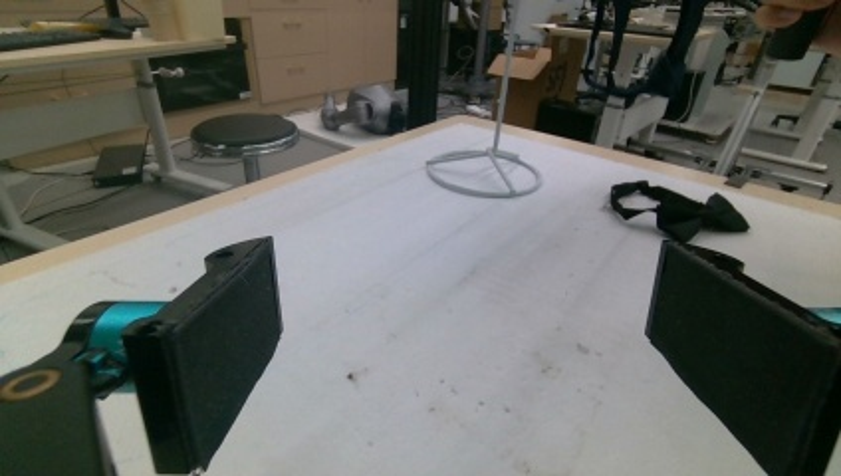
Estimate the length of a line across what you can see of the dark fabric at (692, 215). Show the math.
Real span ~ 13.1 cm
Opposite edges: (611, 202), (748, 225)
Span in pixels = sqrt((748 - 611)**2 + (225 - 202)**2) = 139 px
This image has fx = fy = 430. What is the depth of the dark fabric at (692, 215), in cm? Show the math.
Distance from the camera = focal length * real span / span in pixels = 430 * 13.1 / 139 = 40.5 cm
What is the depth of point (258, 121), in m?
1.38
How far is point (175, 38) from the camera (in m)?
1.38
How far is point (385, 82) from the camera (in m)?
3.40
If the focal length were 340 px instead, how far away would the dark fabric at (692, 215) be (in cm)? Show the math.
Distance from the camera = focal length * real span / span in pixels = 340 * 13.1 / 139 = 32.0 cm
